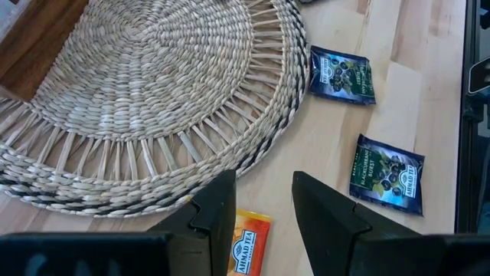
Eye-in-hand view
Query: Tell me the sideways distance I'd have to cover to line up with the orange packet at (246, 239). [cm] Digits only. Count right as positive.
Result: -1.0
Query: Seen from my wrist camera, is the orange packet at (246, 239) above or below my line, and how far? [cm] Digits only. Positive means up.
Result: -9.9
Query: Tell me the distance from the camera to the orange packet at (246, 239). [cm] Digits only.
Result: 21.5
